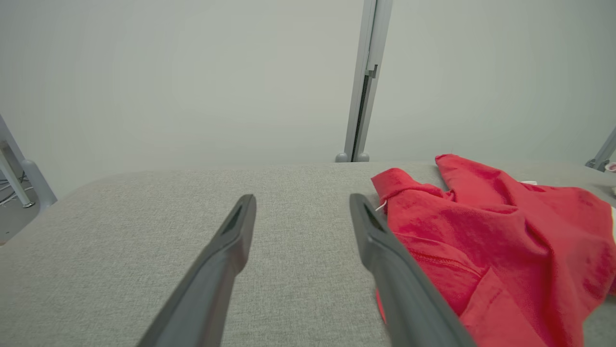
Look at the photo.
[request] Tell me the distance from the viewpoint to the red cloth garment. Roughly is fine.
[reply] 19 centimetres
